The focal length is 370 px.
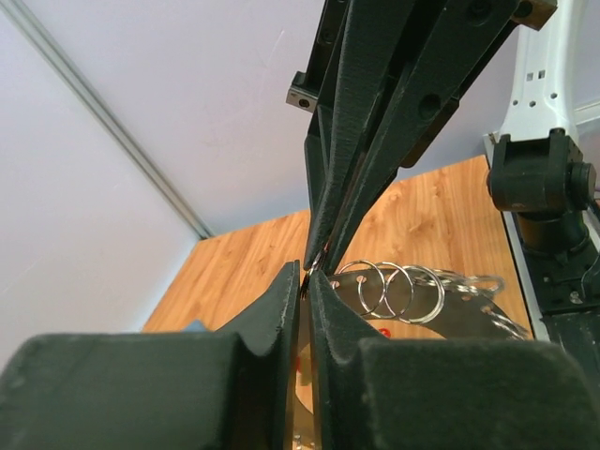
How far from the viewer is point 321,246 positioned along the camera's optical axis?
0.497 ft

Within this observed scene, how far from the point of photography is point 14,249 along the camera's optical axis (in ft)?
2.055

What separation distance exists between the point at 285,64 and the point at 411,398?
0.722m

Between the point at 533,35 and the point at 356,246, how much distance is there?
0.373 metres

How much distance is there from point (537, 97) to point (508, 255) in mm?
194

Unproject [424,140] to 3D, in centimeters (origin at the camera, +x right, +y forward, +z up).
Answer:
(5.9, 18.2, 4.4)

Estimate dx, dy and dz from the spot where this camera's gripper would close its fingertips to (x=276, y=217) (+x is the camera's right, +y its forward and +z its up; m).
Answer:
(-0.075, 0.783, 0.045)

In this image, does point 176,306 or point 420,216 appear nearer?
point 420,216

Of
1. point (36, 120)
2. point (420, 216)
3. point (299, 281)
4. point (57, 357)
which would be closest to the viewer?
point (57, 357)

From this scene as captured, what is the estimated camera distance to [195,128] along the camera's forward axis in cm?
81.2

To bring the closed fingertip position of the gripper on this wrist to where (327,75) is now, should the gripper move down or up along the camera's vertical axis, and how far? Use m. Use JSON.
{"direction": "up", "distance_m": 0.088}

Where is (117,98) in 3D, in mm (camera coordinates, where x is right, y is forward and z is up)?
(-418, 806, 287)

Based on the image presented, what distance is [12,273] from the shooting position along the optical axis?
61.7cm

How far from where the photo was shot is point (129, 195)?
852 mm

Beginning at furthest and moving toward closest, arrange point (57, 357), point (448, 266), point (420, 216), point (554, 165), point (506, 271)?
point (420, 216)
point (448, 266)
point (506, 271)
point (554, 165)
point (57, 357)

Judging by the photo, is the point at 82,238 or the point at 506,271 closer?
the point at 506,271

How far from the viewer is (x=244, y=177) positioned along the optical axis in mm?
870

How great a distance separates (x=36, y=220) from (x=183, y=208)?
1.127ft

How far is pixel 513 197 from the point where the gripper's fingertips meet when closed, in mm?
309

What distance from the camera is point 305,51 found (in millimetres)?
654

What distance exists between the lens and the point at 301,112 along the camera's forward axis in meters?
0.732

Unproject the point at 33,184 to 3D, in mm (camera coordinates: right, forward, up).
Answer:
(-511, 678, 83)

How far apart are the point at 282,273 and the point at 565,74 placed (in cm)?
38.5

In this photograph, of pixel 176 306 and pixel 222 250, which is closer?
pixel 176 306

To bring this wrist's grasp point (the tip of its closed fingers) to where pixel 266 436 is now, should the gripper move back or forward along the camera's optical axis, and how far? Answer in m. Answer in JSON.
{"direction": "back", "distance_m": 0.090}

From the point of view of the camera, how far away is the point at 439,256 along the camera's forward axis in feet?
1.694

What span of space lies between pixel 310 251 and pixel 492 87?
2.069 ft
